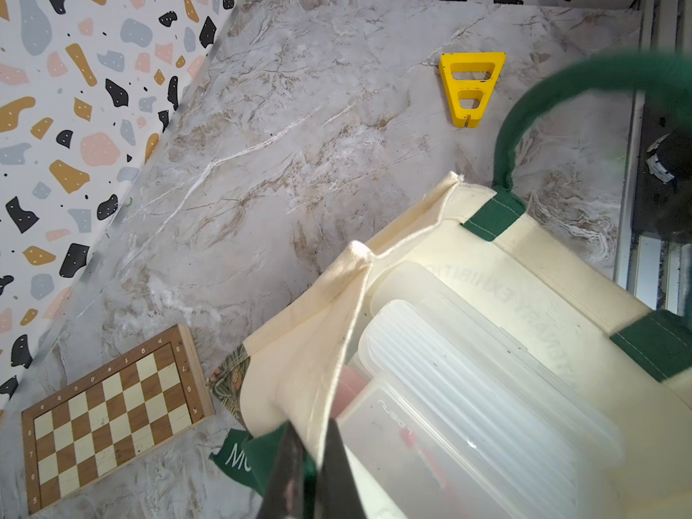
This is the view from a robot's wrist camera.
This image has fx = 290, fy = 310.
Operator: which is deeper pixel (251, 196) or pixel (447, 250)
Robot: As for pixel (251, 196) and pixel (447, 250), the farther away is pixel (251, 196).
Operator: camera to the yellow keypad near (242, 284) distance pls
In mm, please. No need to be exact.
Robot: I can't find the yellow keypad in this picture.
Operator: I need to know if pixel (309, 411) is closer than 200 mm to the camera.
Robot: Yep
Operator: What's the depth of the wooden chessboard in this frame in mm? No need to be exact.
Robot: The camera is separated from the wooden chessboard by 327 mm.
